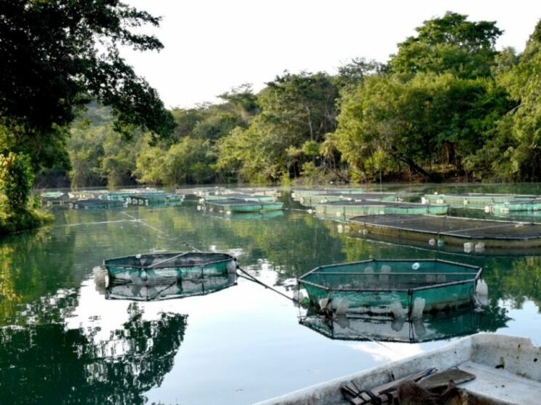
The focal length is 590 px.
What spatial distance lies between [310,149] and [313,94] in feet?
18.8

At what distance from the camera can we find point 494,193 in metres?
34.1

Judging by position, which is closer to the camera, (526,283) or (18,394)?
(18,394)

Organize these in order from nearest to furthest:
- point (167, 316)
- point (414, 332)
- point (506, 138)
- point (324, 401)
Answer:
point (324, 401) < point (414, 332) < point (167, 316) < point (506, 138)

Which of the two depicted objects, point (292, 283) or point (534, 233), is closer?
point (292, 283)

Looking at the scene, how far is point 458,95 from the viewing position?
48.0m

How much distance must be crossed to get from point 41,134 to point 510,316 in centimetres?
1363

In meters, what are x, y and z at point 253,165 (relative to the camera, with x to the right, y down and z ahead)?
(-1.89, -4.16, 67.32)

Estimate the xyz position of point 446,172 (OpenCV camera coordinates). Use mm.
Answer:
(15609, -2666, 52414)

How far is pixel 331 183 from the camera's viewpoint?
57.8 metres

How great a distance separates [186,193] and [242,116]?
2384 centimetres

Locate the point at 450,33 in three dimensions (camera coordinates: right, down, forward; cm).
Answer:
(1758, -1655, 5784)

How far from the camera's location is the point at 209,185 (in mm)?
74481

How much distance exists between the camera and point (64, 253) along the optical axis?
21.0 meters

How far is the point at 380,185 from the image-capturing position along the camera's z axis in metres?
51.4

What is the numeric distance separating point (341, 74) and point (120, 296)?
49101mm

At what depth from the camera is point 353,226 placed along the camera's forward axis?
75.5 feet

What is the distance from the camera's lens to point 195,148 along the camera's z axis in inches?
3034

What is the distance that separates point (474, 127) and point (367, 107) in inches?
331

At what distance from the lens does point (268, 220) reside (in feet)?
95.7

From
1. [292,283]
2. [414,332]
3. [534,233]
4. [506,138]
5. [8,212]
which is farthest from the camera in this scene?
[506,138]

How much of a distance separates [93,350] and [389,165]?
4478cm

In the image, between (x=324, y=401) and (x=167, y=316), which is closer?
(x=324, y=401)
